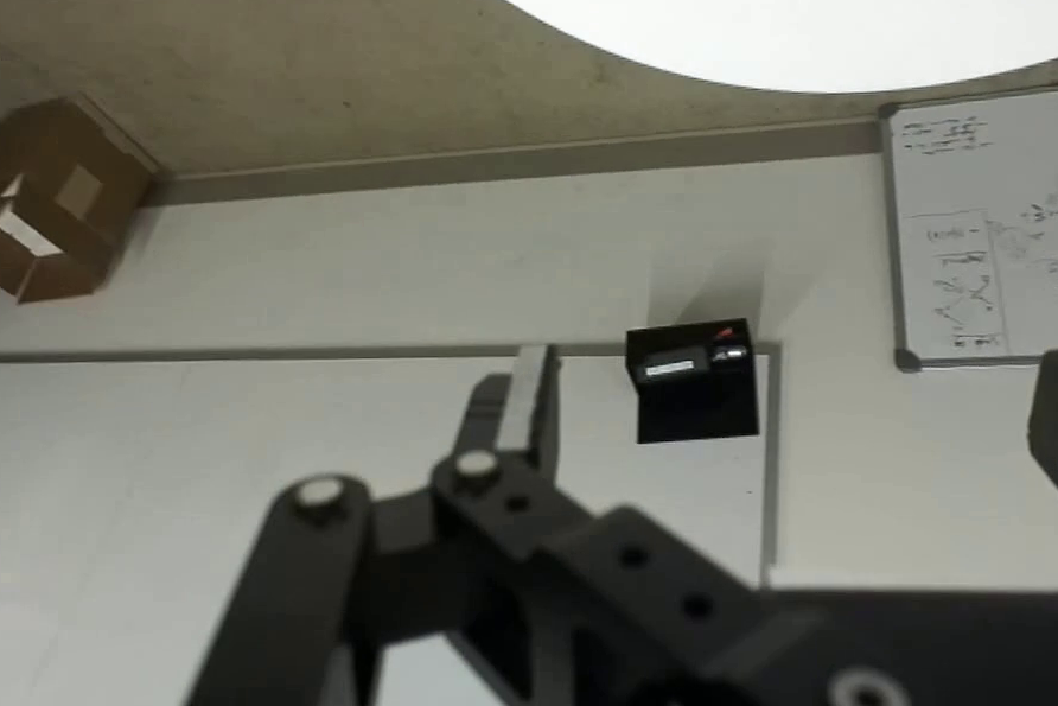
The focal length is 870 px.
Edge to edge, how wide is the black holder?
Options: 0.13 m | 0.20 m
0.20 m
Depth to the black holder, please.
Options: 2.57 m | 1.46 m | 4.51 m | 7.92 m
1.46 m
